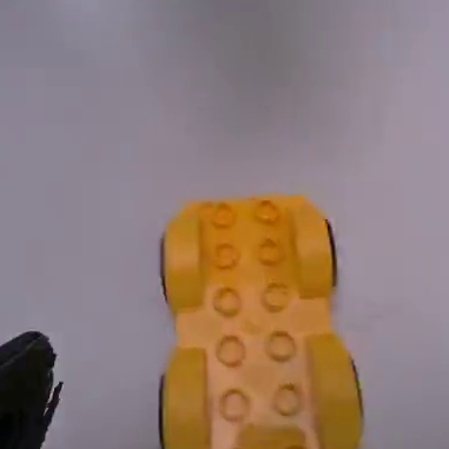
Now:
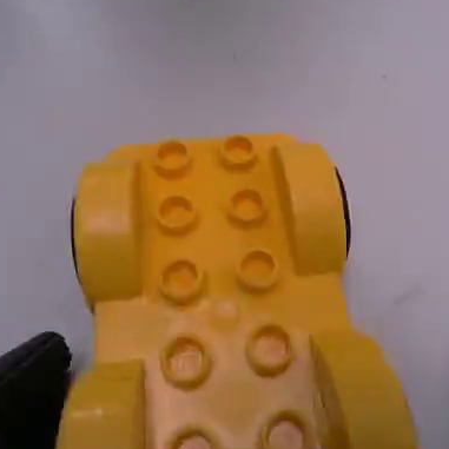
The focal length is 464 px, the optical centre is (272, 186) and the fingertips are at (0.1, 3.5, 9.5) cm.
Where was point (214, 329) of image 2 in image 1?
[247, 331]
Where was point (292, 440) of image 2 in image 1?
[291, 401]
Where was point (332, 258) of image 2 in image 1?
[322, 289]
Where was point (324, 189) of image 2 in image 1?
[319, 241]
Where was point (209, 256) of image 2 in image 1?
[245, 284]
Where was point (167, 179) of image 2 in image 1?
[219, 230]
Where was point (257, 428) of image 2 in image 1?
[272, 392]
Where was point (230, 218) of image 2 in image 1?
[259, 259]
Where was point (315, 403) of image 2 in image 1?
[307, 380]
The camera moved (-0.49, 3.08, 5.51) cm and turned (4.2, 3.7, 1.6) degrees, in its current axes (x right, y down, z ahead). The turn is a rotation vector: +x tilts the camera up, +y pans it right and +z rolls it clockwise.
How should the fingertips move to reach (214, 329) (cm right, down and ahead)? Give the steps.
Same point in image 1: (247, 331)
Lens distortion: small
With the camera's turn undone = (247, 331) rotated by (-4.2, -3.7, -1.6) degrees = (220, 371)
Disparity in y = 371 - 329 = 42 px
Pixels from centre = 371 - 186 = 185 px
Depth = (focal length * move down - pixels from centre * move ahead) / disparity = (464 * 3.08 - 185 * 5.51) / 42 = (1429.12 - 1019.35) / 42 = 409.77 / 42 = 9.8 cm
Right of the camera = (x - centre x) * depth / focal length = (214 - 272) * 9.8 / 464 = -1.2 cm
Down from the camera = (y - centre y) * depth / focal length = (329 - 186) * 9.8 / 464 = 3.0 cm
Offset = (right, down, depth) - fingertips = (-1.2, 3.0, 9.8) - (0.1, 3.5, 9.5) = (-1.3, -0.5, 0.3) cm
If I closed now, would that point be between the fingertips? yes
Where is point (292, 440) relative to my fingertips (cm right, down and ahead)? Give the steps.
Same point in image 1: (291, 401)
Lens distortion: small
With the camera's turn undone = (291, 401) rotated by (-4.2, -3.7, -1.6) degrees = (268, 443)
Disparity in x = 268 - 292 = -24 px
Pixels from centre = 268 - 272 = -4 px
Depth = (focal length * move right - pixels from centre * move ahead) / disparity = (464 * (-0.49) - (-4) * 5.51) / (-24) = (-227.36 - (-22.04)) / (-24) = -205.32 / (-24) = 8.6 cm
Right of the camera = (x - centre x) * depth / focal length = (292 - 272) * 8.6 / 464 = 0.4 cm
Down from the camera = (y - centre y) * depth / focal length = (440 - 186) * 8.6 / 464 = 4.7 cm
Offset = (right, down, depth) - fingertips = (0.4, 4.7, 8.6) - (0.1, 3.5, 9.5) = (0.3, 1.2, -0.9) cm
If I closed now, would that point be between the fingertips? yes
